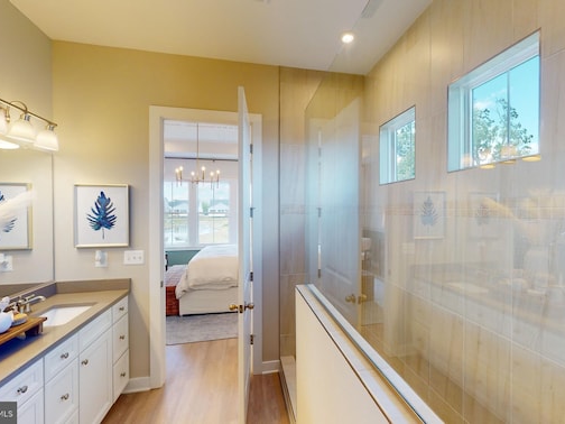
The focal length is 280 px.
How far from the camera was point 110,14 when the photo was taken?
2.04 meters

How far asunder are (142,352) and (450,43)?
310 cm

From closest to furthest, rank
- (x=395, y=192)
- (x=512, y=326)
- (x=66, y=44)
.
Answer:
(x=512, y=326), (x=395, y=192), (x=66, y=44)

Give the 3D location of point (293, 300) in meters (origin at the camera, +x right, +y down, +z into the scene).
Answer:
(0.12, 0.83, 2.67)

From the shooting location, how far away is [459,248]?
1.32 meters

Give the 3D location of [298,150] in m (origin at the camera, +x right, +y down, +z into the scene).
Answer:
(0.17, -0.58, 2.68)

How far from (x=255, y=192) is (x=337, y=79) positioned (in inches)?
46.1

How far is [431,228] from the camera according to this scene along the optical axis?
1461mm

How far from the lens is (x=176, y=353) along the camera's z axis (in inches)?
121

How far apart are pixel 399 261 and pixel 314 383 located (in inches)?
31.9

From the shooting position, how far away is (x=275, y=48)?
2.37 metres

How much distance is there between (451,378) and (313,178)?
5.75 feet

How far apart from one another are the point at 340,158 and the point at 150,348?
2222 mm

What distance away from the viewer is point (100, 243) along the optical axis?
2.44 m

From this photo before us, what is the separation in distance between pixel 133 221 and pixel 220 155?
4266 millimetres

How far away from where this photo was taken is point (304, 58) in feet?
8.21

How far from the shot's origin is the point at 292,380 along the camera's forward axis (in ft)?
7.57

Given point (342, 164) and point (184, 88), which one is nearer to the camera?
point (342, 164)

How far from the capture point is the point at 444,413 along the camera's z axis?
3.46ft

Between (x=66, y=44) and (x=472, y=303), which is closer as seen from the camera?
(x=472, y=303)

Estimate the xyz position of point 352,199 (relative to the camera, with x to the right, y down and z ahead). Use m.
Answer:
(0.49, -0.09, 1.90)

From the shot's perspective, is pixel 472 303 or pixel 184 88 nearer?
pixel 472 303

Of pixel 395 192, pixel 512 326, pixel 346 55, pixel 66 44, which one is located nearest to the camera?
pixel 512 326
